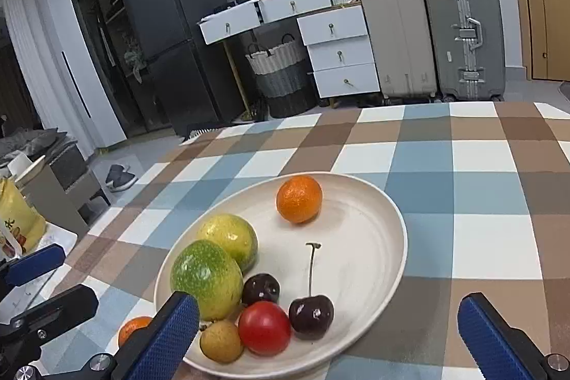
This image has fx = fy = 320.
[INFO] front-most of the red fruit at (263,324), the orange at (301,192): the red fruit
